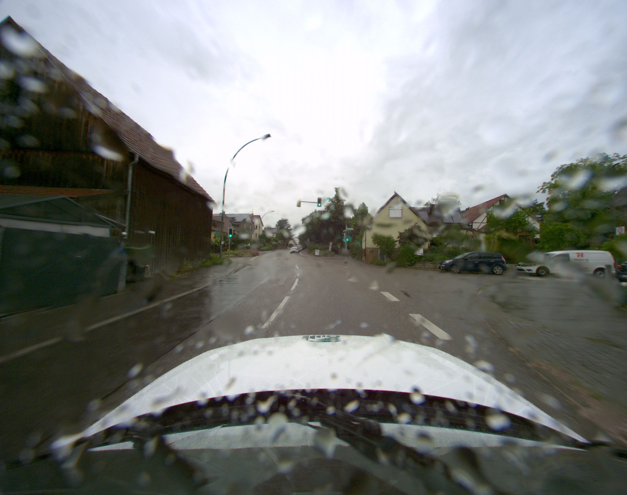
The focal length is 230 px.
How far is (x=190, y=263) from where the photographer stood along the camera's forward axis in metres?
14.9

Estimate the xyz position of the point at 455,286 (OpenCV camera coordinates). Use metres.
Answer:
(5.72, 1.66, 9.75)

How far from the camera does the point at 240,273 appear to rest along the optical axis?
44.3 ft

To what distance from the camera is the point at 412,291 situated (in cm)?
863

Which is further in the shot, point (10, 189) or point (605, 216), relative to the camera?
point (605, 216)

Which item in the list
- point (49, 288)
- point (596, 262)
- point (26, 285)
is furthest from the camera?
point (596, 262)

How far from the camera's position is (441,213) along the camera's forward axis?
32.0m

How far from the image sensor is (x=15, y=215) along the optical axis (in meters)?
4.73

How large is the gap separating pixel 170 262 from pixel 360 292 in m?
10.3

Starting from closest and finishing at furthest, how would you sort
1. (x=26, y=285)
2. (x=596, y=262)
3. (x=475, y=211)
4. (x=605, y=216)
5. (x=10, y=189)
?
1. (x=26, y=285)
2. (x=10, y=189)
3. (x=596, y=262)
4. (x=605, y=216)
5. (x=475, y=211)

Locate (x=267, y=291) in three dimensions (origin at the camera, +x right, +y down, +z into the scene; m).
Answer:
(-1.79, 1.58, 8.28)

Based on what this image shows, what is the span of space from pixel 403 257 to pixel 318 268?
351 inches

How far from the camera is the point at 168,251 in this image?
1229cm

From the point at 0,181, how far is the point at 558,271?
29.1 metres

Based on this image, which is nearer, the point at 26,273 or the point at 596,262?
the point at 26,273

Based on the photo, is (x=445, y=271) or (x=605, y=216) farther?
(x=605, y=216)

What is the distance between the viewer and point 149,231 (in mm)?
10713

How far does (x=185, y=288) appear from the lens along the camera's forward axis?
8.49m

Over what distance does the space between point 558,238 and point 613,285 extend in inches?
697

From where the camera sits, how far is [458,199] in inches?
2562

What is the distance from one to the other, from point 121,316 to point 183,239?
9511mm

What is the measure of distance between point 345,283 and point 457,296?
4.25m

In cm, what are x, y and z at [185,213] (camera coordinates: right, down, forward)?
(-786, -190, 1392)
